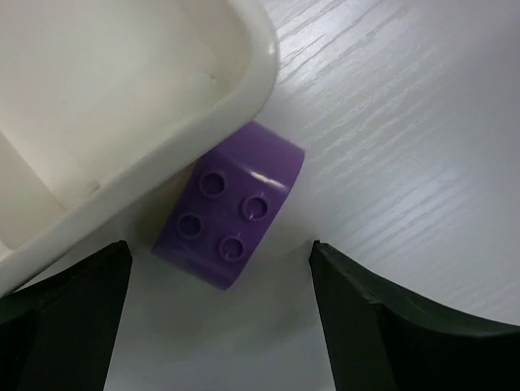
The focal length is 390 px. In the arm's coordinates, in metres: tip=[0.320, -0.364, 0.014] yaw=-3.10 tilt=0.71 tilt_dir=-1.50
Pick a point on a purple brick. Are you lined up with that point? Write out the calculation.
Purple brick: pixel (232, 206)
Where the gripper would land if lowered straight down: (218, 251)
Offset right in the picture ≈ 0.006 m
Offset up in the picture ≈ 0.021 m
Picture right, in the arm's axes = (cos(yaw), sin(yaw)) = (cos(-3.10), sin(-3.10)) = (-0.999, -0.042)
Picture up, in the arm's axes = (-sin(yaw), cos(yaw)) = (0.042, -0.999)
Move = offset right × picture right + offset up × picture up = 0.006 × (-0.999, -0.042) + 0.021 × (0.042, -0.999) = (-0.005, -0.021) m
Target = tip + move = (0.320, -0.364) + (-0.005, -0.021) = (0.315, -0.385) m
Distance to move = √((-0.005)² + (-0.021)²) = 0.022 m
Lined up (within 0.02 m)? 0.022 ≥ 0.02, so no
